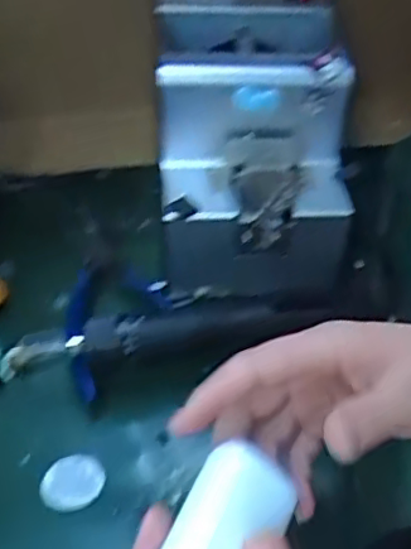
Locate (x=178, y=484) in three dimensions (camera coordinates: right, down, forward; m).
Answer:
(-0.016, 0.124, 0.406)

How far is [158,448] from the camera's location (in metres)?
0.43

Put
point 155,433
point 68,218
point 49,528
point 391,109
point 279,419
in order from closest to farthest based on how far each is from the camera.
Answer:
point 279,419
point 49,528
point 155,433
point 68,218
point 391,109

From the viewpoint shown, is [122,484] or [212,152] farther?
[212,152]

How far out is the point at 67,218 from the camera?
1.806 ft

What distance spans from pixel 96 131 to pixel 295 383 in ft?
1.32

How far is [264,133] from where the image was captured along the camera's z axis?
1.570 ft

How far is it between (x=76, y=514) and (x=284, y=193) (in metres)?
0.24

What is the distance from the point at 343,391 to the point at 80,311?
22.8 centimetres

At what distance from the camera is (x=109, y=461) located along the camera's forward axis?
0.42 meters

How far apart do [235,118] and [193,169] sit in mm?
44

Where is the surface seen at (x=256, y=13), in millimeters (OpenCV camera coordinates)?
(37, -183, 521)

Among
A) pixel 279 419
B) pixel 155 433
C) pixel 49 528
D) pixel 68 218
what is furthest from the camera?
pixel 68 218

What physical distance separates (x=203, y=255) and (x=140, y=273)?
64mm

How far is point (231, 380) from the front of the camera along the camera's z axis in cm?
30.5

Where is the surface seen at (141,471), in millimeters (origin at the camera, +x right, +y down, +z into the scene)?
(-38, 117, 413)

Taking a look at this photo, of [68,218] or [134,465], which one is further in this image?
[68,218]

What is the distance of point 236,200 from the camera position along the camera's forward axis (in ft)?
1.50

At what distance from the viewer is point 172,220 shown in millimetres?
457

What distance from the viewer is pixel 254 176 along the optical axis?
1.508 ft

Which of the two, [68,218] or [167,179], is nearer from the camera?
[167,179]

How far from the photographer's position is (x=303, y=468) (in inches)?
13.33

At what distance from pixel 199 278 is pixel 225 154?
85mm
